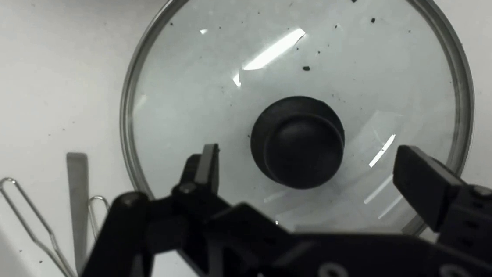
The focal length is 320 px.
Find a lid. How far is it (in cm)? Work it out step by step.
Position in the image: (321, 32)
Endpoints: (124, 88), (472, 100)
Apparent size = √((472 − 124)² + (100 − 88)²) = 348 px
Actual size ≈ 25.0 cm
Depth = focal length × actual size / apparent size = 320 × 25.0 / 348 = 23.0 cm
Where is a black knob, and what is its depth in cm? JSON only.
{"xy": [297, 139], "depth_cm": 18.5}
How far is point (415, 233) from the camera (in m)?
0.250
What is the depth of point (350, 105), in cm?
23.6
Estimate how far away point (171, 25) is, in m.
0.229
